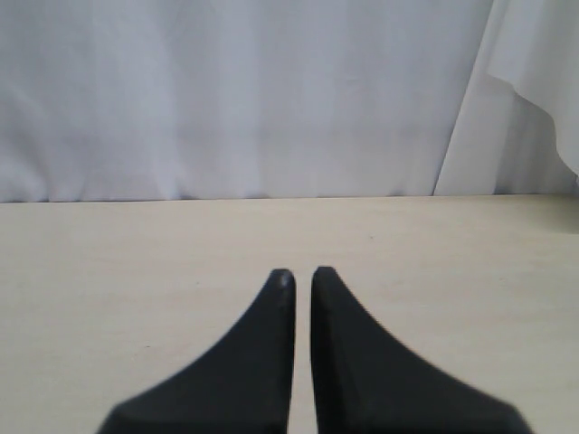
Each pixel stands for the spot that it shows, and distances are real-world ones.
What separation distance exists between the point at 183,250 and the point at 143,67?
25.9 cm

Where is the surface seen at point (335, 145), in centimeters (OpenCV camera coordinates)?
(7.3, -8.5, 69.8)

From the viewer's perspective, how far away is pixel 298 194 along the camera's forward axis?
73.0 cm

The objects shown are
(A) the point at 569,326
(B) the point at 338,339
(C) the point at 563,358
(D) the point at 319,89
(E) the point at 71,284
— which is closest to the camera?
(B) the point at 338,339

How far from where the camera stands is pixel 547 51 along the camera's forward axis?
0.631 metres

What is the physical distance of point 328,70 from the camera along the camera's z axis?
644 millimetres

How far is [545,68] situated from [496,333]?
40.7cm

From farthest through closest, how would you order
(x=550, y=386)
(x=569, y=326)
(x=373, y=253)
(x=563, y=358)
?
1. (x=373, y=253)
2. (x=569, y=326)
3. (x=563, y=358)
4. (x=550, y=386)

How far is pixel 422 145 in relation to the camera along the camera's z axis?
0.712m

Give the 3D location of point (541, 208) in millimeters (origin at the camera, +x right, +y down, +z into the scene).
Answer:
(408, 15, 727)

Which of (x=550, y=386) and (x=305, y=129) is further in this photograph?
(x=305, y=129)

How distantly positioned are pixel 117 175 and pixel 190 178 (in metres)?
0.109

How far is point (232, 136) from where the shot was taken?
67.4 cm

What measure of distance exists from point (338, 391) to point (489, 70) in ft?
2.273

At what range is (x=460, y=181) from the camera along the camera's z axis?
0.748 m

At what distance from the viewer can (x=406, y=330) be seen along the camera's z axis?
441 millimetres

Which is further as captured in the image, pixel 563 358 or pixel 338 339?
pixel 563 358

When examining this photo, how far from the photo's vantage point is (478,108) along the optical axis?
692 millimetres

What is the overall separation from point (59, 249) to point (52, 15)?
0.299m

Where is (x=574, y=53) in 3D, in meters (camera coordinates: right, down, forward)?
(0.384, -0.195, 0.604)

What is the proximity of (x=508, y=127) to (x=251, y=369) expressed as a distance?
74.7 cm

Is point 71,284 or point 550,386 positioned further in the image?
point 71,284

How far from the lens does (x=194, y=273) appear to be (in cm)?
52.2
